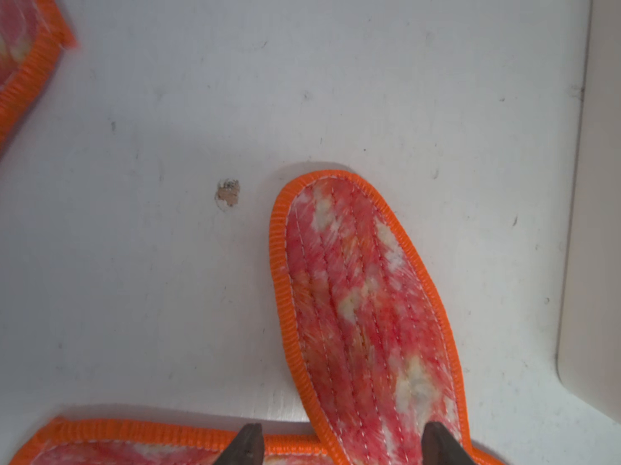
Q: Camera distance of the mottled red-and-white insole at pixel (368, 338) in cm?
A: approximately 13.4 cm
Q: From the jaws, how far left or right is the mottled red-and-white insole at pixel (368, 338) in cm?
A: right by 2.0 cm
